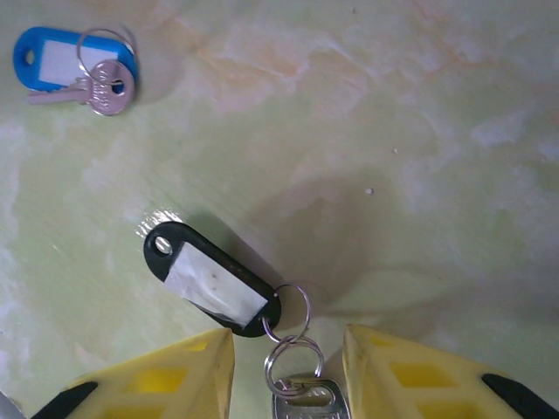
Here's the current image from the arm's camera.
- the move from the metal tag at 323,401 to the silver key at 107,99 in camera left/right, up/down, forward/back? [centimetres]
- 7.2 centimeters left, 9.7 centimeters up, 0.8 centimeters forward
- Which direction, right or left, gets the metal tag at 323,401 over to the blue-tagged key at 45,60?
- left
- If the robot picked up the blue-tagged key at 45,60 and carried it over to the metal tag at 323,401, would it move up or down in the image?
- down
